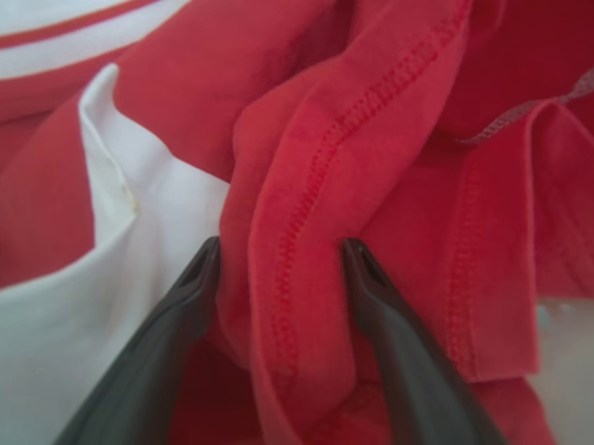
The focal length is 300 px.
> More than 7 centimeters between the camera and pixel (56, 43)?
Yep
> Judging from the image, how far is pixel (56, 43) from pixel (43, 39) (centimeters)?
About 0.6 centimeters
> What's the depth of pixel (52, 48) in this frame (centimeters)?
About 13.3 centimeters
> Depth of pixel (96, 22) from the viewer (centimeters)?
About 13.7 centimeters
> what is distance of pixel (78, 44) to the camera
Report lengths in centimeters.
About 13.6 centimeters
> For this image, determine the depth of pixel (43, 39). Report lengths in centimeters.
About 13.1 centimeters
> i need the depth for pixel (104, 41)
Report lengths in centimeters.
About 13.9 centimeters
